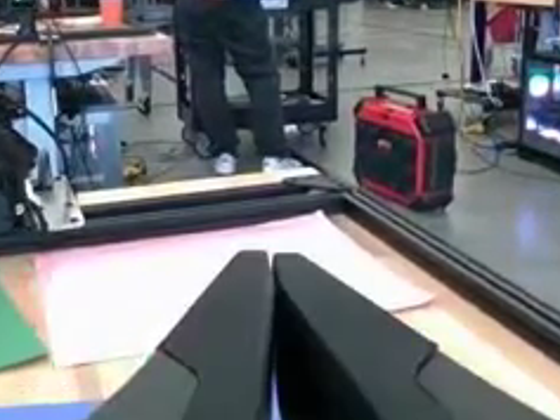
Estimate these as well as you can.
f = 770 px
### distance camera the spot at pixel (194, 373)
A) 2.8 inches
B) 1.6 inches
A

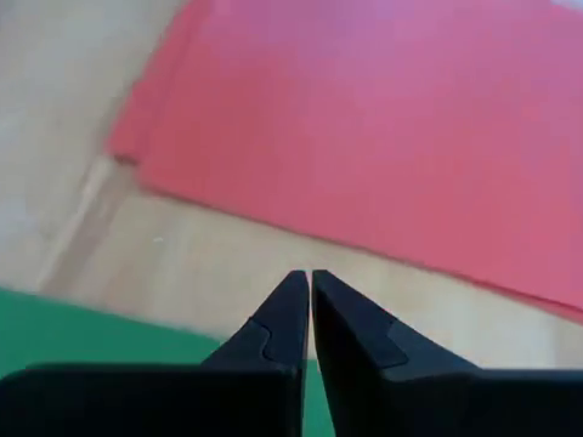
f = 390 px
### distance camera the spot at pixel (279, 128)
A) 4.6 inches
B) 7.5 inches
B

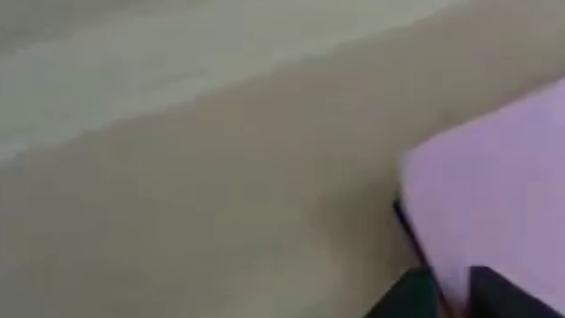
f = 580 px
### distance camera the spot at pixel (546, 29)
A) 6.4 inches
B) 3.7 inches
A

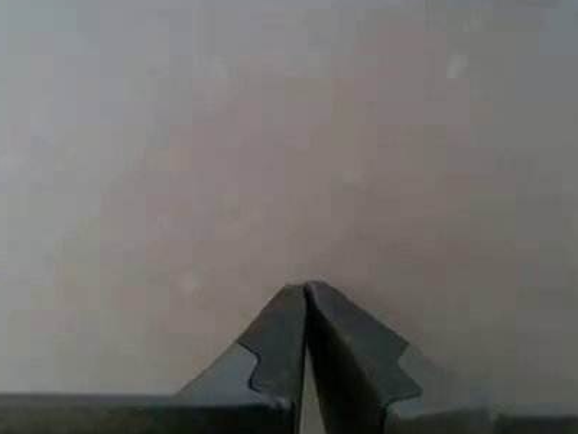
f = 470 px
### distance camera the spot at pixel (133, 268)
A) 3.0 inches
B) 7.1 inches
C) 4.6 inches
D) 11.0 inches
C

